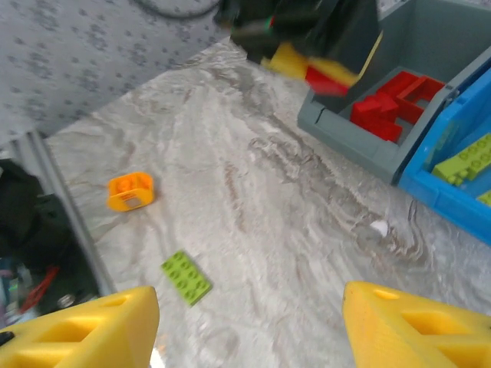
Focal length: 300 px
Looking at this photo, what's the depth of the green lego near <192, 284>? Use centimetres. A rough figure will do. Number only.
34
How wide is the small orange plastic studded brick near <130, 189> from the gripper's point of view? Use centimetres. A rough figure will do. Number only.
6
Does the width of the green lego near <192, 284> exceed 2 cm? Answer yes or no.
yes
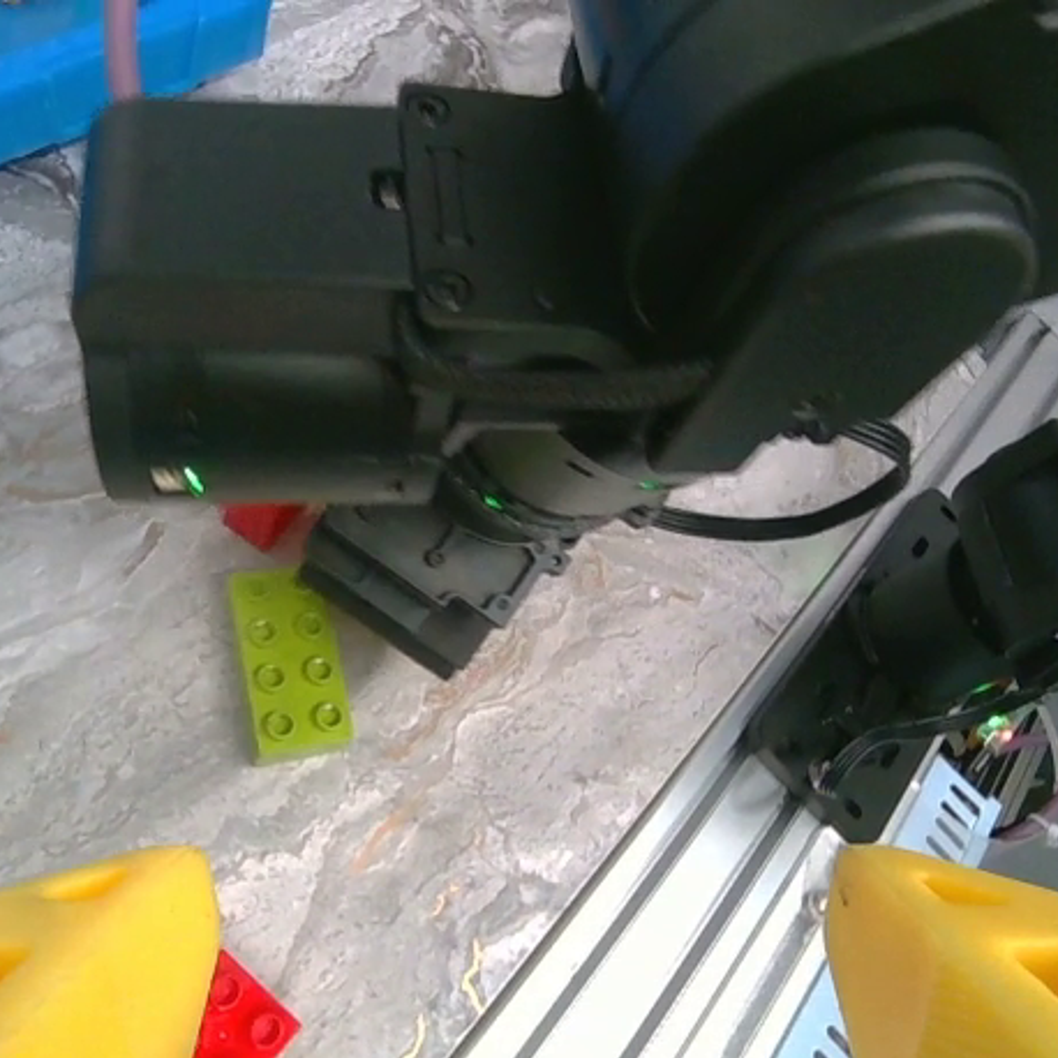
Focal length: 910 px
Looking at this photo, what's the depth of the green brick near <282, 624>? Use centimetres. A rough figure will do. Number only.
31
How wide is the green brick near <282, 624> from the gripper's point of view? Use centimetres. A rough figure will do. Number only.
3
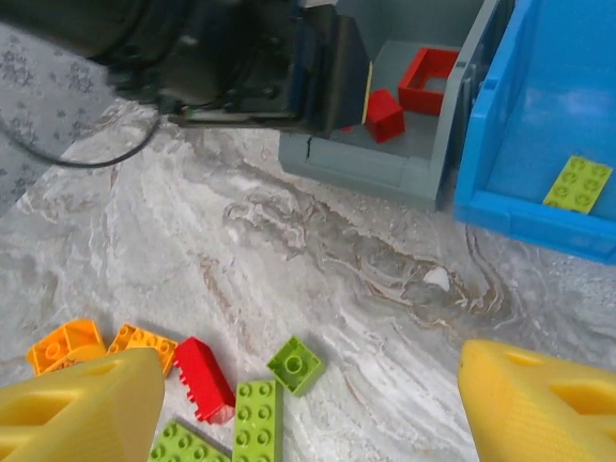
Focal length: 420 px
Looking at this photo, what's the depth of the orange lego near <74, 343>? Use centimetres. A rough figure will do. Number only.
36
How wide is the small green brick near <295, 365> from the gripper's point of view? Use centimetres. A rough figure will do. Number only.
3
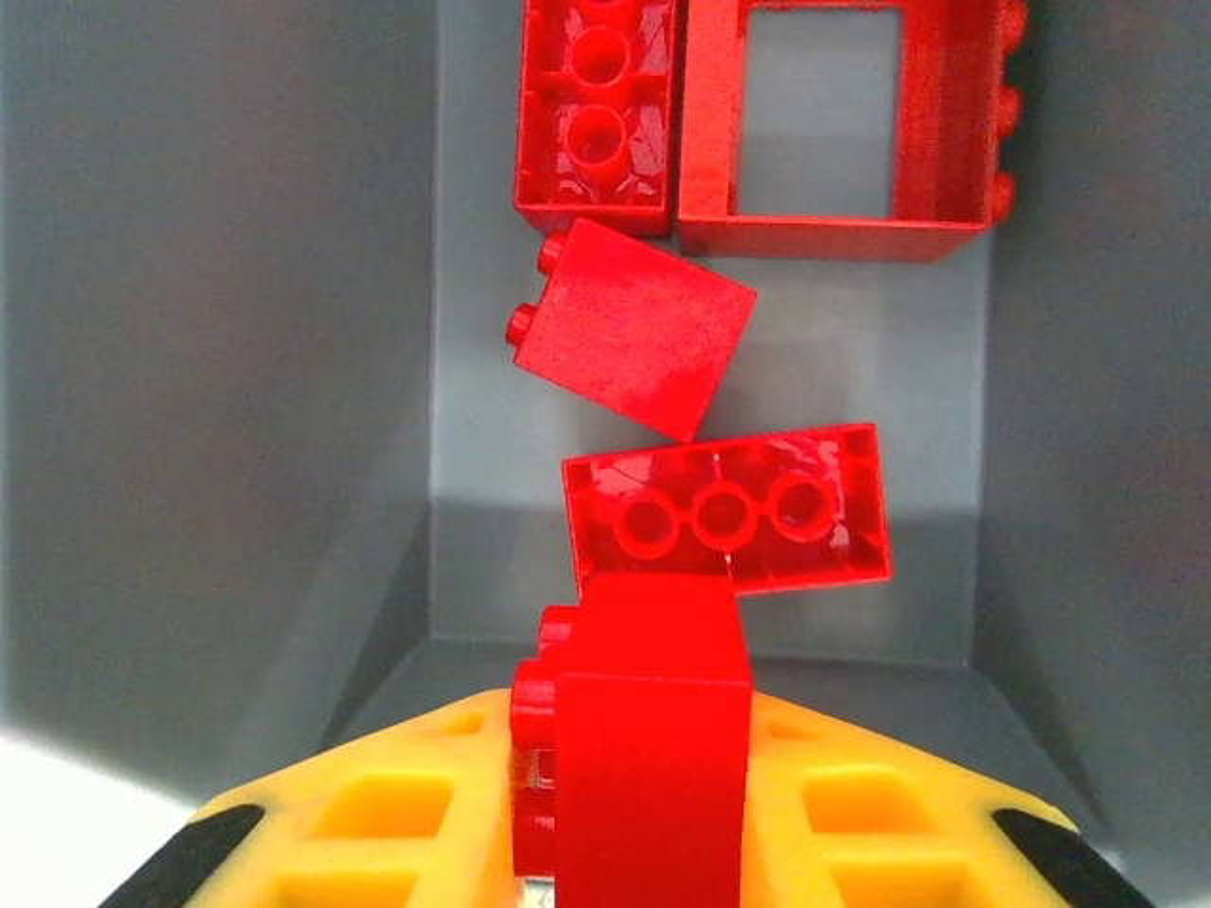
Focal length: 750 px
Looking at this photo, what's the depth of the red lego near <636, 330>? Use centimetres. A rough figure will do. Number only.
14
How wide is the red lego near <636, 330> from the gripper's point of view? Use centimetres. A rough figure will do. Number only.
4
